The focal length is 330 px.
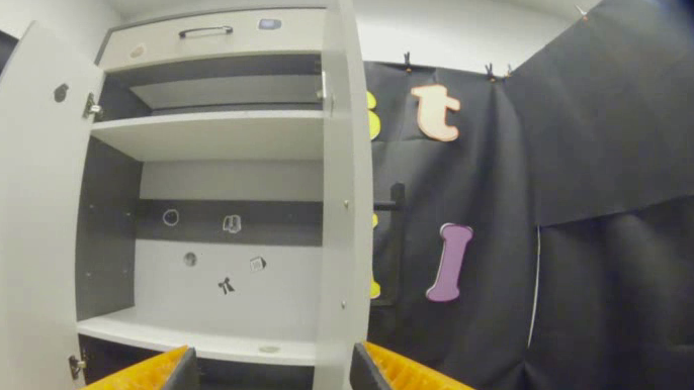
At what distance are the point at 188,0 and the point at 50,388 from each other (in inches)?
83.65

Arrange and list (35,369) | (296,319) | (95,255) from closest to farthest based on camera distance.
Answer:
(35,369) < (95,255) < (296,319)

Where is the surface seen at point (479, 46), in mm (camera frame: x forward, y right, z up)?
(1313, 672, 792)

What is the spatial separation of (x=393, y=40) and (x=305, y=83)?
83.4 cm

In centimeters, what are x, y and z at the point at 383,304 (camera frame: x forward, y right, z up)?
(101.0, 13.5, -40.1)

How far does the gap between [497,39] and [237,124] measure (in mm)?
1487

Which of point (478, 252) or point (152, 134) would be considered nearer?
point (152, 134)

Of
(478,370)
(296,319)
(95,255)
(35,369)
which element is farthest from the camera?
(478,370)

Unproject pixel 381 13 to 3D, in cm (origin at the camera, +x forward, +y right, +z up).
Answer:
(134.6, 22.8, 98.9)

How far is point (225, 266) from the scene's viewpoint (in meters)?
0.744

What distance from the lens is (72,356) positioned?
0.384 meters

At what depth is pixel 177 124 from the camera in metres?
0.505

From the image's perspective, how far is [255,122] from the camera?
0.524 meters

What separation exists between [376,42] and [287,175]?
897mm

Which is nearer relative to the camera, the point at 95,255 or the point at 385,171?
the point at 95,255

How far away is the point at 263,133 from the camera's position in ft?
1.908

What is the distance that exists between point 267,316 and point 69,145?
0.628m

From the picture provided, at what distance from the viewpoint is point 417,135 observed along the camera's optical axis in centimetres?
113.0

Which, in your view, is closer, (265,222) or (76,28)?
(265,222)

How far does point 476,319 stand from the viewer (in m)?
1.039

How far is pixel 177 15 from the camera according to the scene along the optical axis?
21.32 inches

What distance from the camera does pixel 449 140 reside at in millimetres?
1129

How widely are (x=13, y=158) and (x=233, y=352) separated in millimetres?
511
